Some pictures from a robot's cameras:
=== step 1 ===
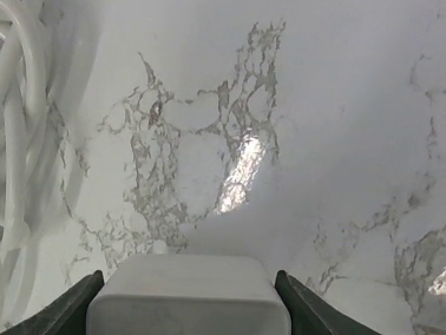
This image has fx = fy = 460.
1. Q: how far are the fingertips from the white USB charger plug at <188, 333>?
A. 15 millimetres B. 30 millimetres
B
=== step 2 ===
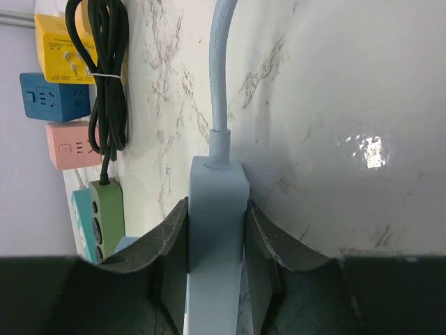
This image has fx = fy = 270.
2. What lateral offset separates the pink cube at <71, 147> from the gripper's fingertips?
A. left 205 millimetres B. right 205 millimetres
A
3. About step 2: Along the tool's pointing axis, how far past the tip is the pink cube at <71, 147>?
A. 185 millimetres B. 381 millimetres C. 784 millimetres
A
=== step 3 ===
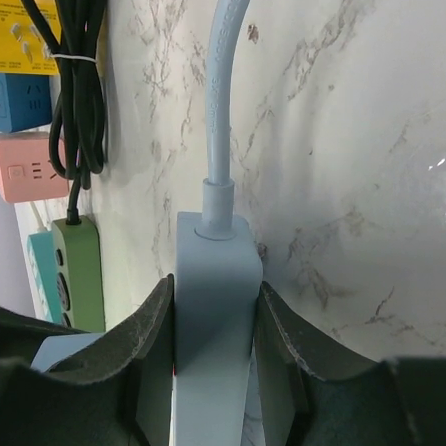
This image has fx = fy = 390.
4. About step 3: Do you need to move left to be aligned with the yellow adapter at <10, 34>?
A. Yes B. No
A
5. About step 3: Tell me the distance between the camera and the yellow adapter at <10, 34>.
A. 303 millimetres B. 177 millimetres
A
